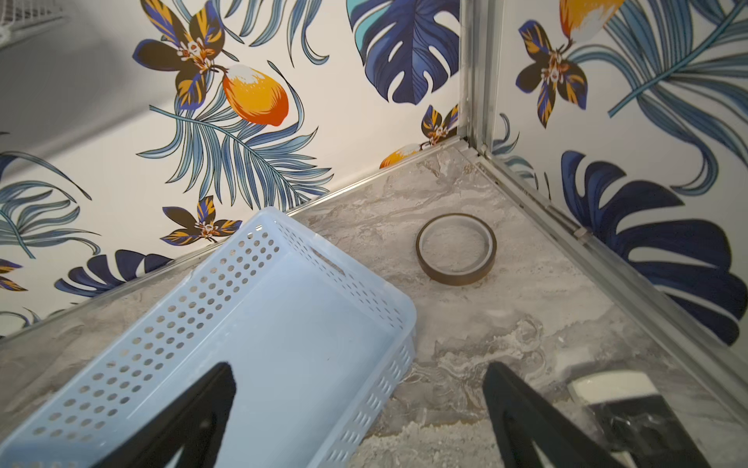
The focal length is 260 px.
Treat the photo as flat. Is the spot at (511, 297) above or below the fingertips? The spot at (511, 297) appears above the fingertips in the photo.
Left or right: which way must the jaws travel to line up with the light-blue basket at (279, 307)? My answer: left.
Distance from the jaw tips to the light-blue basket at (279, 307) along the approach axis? 203 mm along the approach axis.
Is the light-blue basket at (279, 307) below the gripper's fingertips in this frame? No.
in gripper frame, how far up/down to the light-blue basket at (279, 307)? It's 153 mm down in the gripper's frame.
